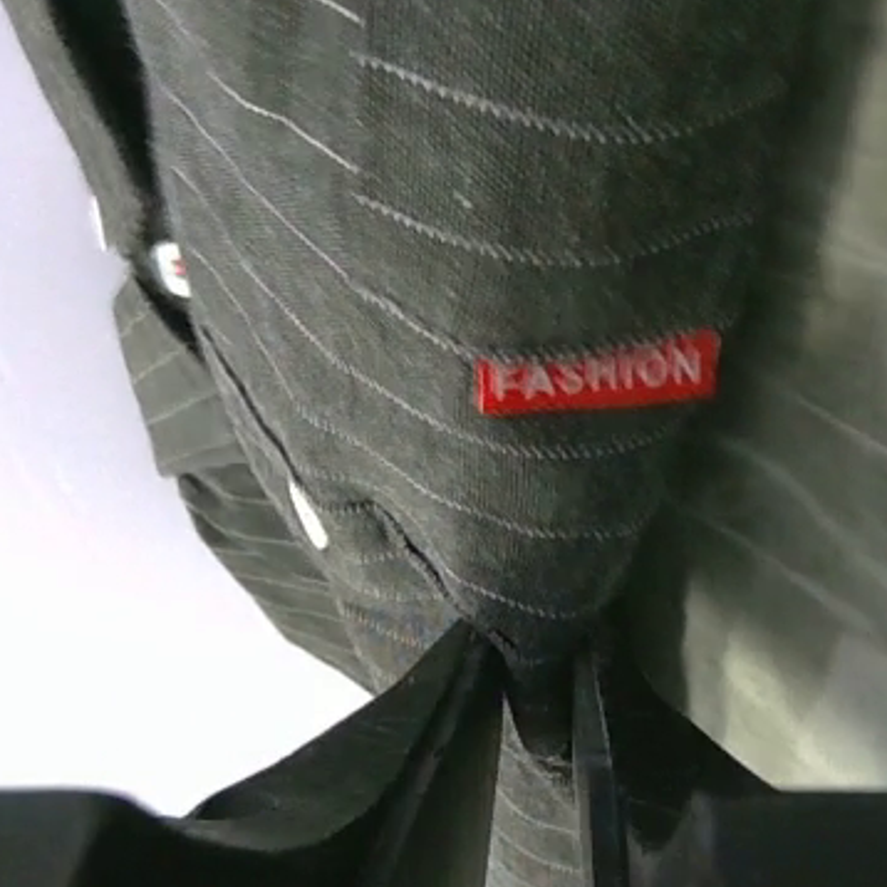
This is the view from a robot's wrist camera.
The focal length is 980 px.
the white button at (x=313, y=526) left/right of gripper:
left
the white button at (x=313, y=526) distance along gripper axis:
0.023 meters
